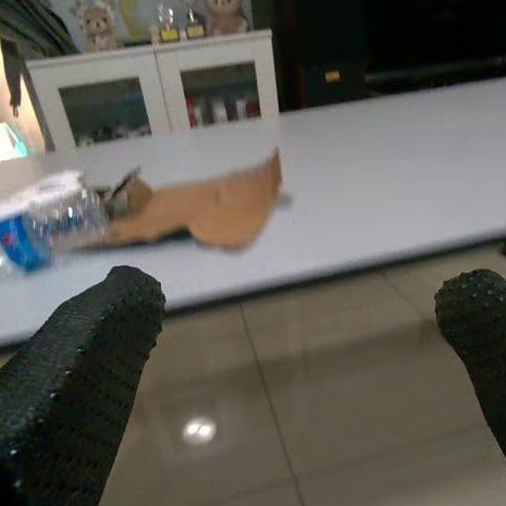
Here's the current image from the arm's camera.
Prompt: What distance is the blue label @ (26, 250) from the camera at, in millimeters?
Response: 335 millimeters

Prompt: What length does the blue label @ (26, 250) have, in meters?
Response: 0.045 meters

